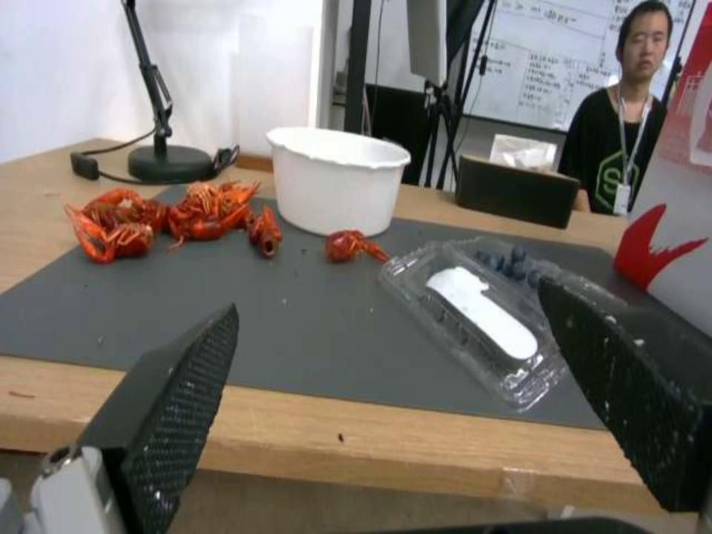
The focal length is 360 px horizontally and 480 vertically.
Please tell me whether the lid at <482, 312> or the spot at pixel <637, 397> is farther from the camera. The lid at <482, 312>.
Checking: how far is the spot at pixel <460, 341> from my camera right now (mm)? ~343 millimetres.
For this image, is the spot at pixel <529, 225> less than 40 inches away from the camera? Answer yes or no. Yes.
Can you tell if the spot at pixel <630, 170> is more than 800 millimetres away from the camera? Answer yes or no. Yes.
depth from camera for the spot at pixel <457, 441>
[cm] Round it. ~26 centimetres.
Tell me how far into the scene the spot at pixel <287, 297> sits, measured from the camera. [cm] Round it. ~38 centimetres.
